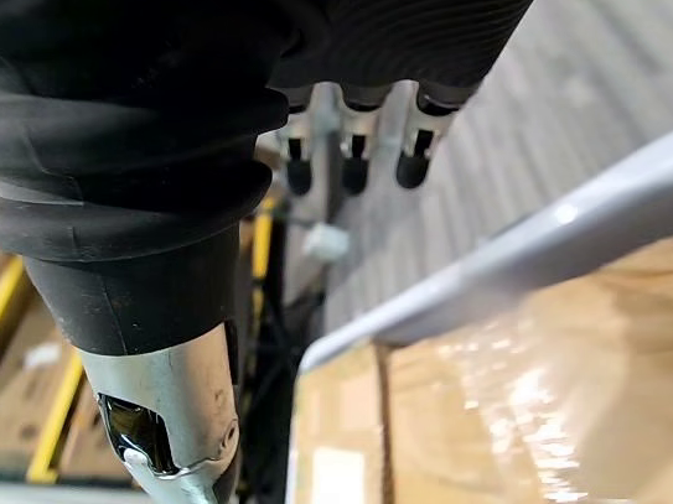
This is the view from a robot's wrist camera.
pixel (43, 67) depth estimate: 43 mm
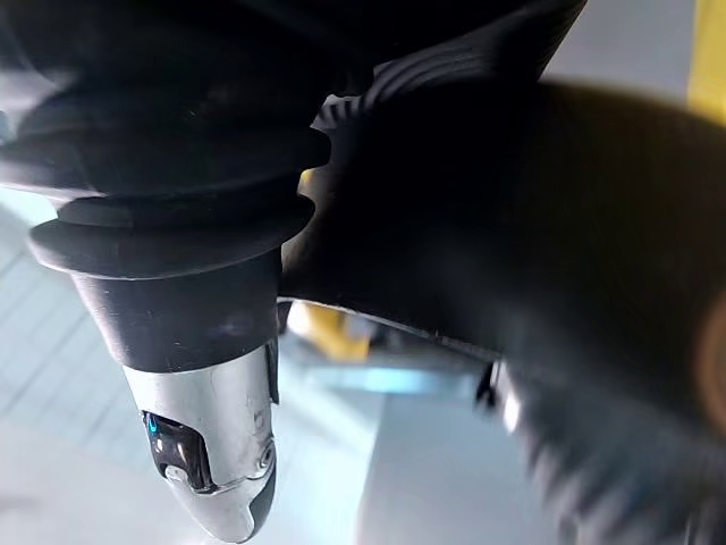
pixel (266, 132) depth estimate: 63 mm
